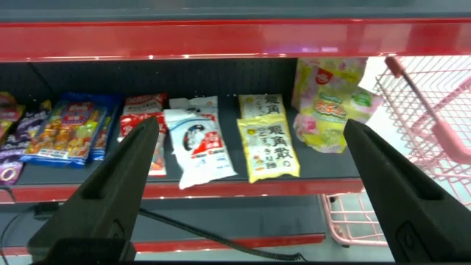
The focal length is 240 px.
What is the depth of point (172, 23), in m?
0.246
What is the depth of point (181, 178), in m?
0.517
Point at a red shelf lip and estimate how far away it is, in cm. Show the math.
Location: (349, 37)
Endpoints: (235, 20), (235, 57)
Span in pixels = 57 − 20 = 37 px
Actual span ≈ 3.9 cm
Depth = focal length × actual span ÷ span in pixels = 240 × 3.9 ÷ 37 = 25.3 cm
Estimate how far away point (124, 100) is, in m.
0.674
